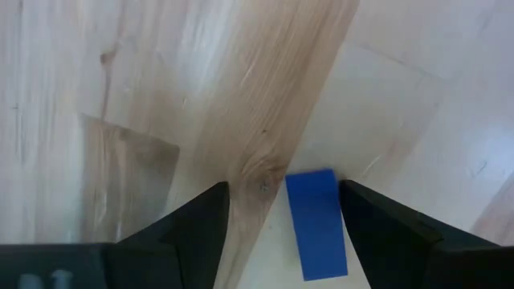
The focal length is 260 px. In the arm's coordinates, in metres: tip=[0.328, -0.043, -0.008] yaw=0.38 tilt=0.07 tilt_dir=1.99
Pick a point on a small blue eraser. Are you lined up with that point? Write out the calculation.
Small blue eraser: at (313, 189)
Going straight down, the gripper lands at: (283, 192)
Error right in the image ≈ 0.011 m
Error up in the image ≈ 0.004 m
Image right, in the arm's axes = (cos(yaw), sin(yaw)) = (cos(0.38), sin(0.38)) = (0.929, 0.371)
Image up, in the arm's axes = (-sin(yaw), cos(yaw)) = (-0.371, 0.929)
Move = error right × image right + error up × image up = 0.011 × (0.929, 0.371) + 0.004 × (-0.371, 0.929) = (0.009, 0.008) m
Goal = tip + move = (0.328, -0.043) + (0.009, 0.008) = (0.337, -0.035) m
Distance to move = √(0.009² + 0.008²) = 0.012 m
Lined up (within 0.02 m)? 0.012 < 0.02, so yes
